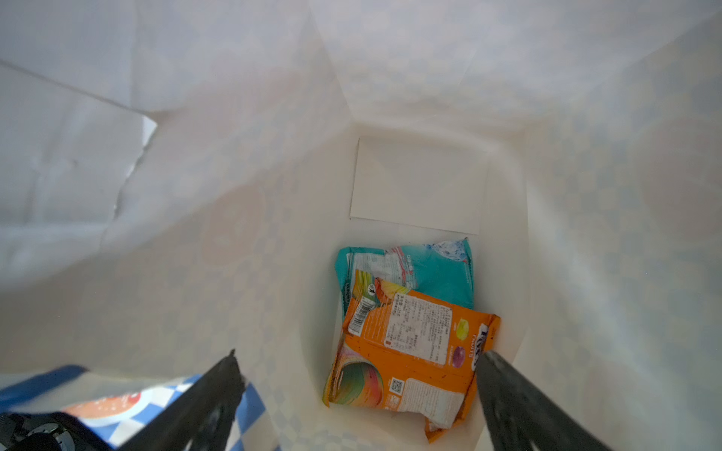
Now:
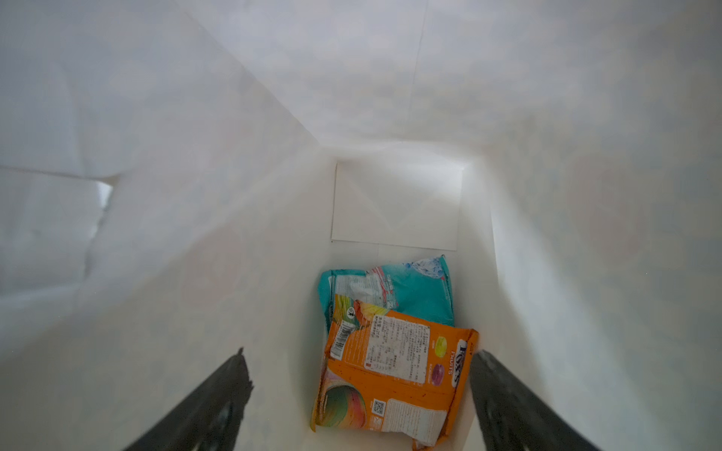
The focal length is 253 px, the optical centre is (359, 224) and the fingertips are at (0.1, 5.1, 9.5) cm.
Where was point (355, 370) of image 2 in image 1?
[374, 347]
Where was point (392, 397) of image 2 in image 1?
[411, 377]
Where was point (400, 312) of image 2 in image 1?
[421, 293]
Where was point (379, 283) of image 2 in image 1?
[399, 263]
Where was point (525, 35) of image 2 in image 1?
out of view
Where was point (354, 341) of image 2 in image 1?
[374, 318]
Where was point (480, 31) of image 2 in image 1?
out of view
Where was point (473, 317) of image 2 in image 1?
[493, 303]
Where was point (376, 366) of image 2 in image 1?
[396, 344]
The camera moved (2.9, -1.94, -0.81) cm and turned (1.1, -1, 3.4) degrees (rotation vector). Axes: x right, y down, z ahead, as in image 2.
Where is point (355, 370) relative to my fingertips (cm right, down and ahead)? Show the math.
Match in image 1: (374, 347)
Lens distortion: small
Corrected for the turn = (374, 347) rotated by (-1.1, 1, -3.4) degrees = (386, 352)
Shift in x = 386 − 355 = 31 px
Pixels from centre = 386 − 359 = 27 px
Depth = (focal length × move right − pixels from centre × move ahead) ÷ shift = (253 × 2.9 − 27 × (-0.81)) ÷ 31 = (733.7 − (-21.87)) ÷ 31 = 755.57 ÷ 31 = 24.4 cm
Right of the camera ≈ -0.4 cm
Down from the camera ≈ 13.2 cm
Offset = (right, down, depth) − fingertips = (-0.4, 13.2, 24.4) − (0.1, 5.1, 9.5) = (-0.5, 8.1, 14.9) cm
Between the fingers? no
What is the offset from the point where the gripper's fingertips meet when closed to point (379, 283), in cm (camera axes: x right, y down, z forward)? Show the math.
Match in image 1: (399, 263)
Lens distortion: small
Corrected for the turn = (399, 263) rotated by (-1.1, 1, -3.4) degrees = (406, 266)
Shift in x = 406 − 379 = 27 px
Pixels from centre = 406 − 359 = 47 px
Depth = (focal length × move right − pixels from centre × move ahead) ÷ shift = (253 × 2.9 − 47 × (-0.81)) ÷ 27 = (733.7 − (-38.07)) ÷ 27 = 771.77 ÷ 27 = 28.6 cm
Right of the camera ≈ 2.3 cm
Down from the camera ≈ 6.3 cm
Offset = (right, down, depth) − fingertips = (2.3, 6.3, 28.6) − (0.1, 5.1, 9.5) = (2.2, 1.2, 19.1) cm
Between the fingers? no
